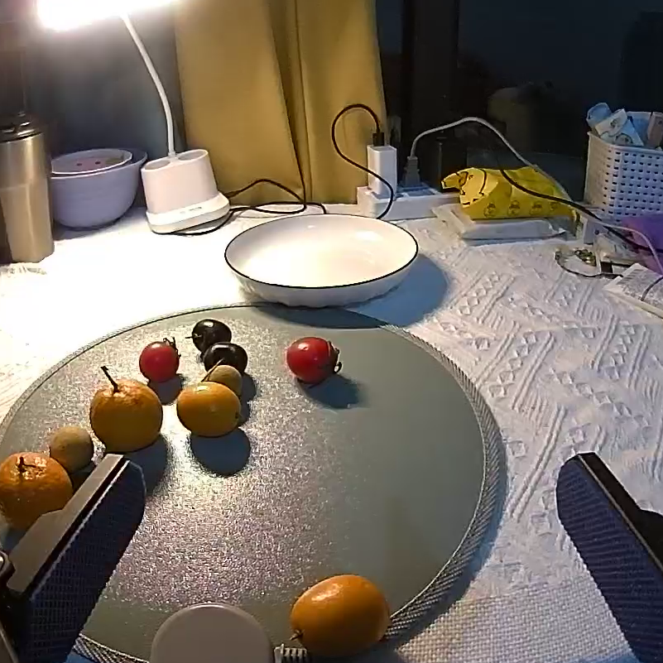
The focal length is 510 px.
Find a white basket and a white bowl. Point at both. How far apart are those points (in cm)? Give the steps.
White basket: pixel (630, 180), depth ~ 52.4 cm
White bowl: pixel (331, 259), depth ~ 49.5 cm
Difference in the image plane ~ 36.3 cm
Depth difference = 52.4 - 49.5 = 2.9 cm
Straight-line distance = sqrt(difference in the image plane**2 + depth difference**2) = sqrt(36.3**2 + 2.9**2) = 36.4 cm
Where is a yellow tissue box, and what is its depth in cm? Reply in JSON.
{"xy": [487, 195], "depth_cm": 53.4}
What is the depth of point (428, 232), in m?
0.576
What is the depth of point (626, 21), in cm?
61.9
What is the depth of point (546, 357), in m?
0.355
